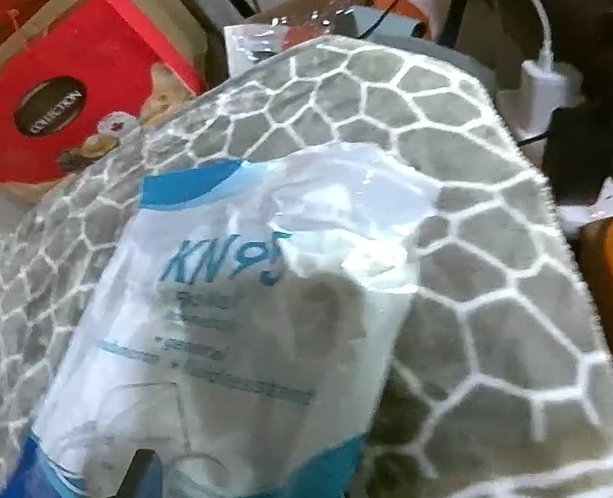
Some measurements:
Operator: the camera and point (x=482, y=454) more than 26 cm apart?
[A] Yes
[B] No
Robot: [B]
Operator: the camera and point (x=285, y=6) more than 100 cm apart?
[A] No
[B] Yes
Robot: [A]
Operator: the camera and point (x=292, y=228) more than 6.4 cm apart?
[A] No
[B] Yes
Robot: [B]
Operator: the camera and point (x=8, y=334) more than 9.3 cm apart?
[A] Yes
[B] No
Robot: [A]
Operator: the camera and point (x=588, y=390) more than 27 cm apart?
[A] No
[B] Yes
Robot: [A]
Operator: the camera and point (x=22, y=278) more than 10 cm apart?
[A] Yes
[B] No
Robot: [A]
